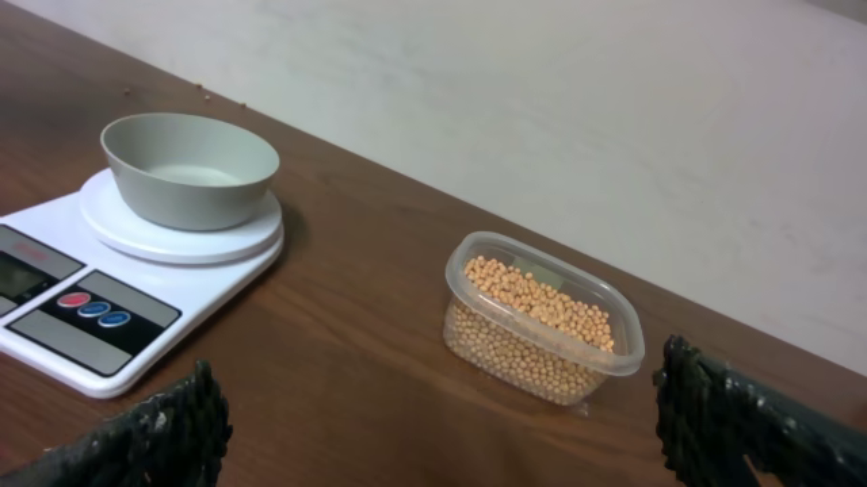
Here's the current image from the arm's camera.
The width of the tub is 15 centimetres.
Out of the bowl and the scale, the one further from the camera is the bowl.
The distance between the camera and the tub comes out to 32 centimetres.
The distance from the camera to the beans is 37 centimetres.
